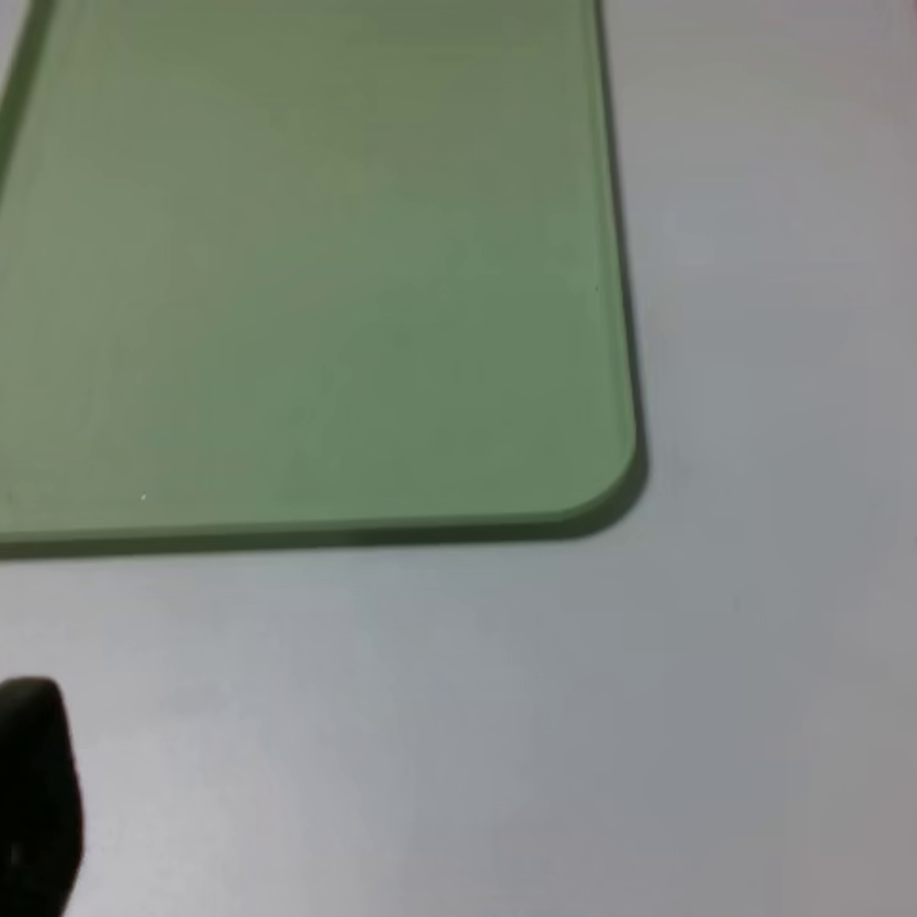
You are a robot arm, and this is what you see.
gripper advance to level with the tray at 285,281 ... 13.2 inches.
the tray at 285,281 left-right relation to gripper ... Left.
